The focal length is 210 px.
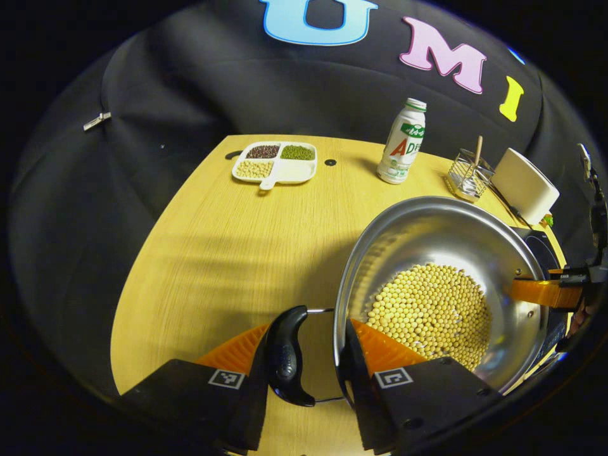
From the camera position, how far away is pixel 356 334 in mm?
104

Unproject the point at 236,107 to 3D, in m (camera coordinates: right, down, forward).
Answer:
(-0.191, -0.383, 0.454)

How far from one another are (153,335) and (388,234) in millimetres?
290

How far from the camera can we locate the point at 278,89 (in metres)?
0.427

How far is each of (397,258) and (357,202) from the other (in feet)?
0.507

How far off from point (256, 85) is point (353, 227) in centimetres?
49.3

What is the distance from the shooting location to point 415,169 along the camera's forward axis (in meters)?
0.437

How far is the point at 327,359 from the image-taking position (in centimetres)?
15.9

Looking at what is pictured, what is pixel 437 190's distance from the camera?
1.249ft

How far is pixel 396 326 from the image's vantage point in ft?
0.541

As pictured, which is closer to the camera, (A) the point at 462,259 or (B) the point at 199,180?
(A) the point at 462,259

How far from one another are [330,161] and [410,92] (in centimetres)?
40.3

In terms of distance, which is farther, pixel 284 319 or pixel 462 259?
pixel 462 259

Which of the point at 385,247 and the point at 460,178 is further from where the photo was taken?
the point at 460,178

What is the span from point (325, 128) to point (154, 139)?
1.812 ft

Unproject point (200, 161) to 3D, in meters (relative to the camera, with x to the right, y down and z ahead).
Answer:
(-0.346, -0.253, 0.581)

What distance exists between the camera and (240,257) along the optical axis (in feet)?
0.800

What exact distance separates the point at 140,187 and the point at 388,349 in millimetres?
734

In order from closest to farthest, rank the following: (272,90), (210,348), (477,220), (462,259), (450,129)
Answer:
(210,348)
(477,220)
(462,259)
(272,90)
(450,129)

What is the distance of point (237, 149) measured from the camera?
44.7 centimetres

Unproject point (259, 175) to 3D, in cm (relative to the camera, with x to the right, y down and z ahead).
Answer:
(-8.0, -10.8, 34.7)

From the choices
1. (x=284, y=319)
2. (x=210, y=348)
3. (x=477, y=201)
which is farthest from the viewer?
(x=477, y=201)

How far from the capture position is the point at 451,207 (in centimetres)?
18.4
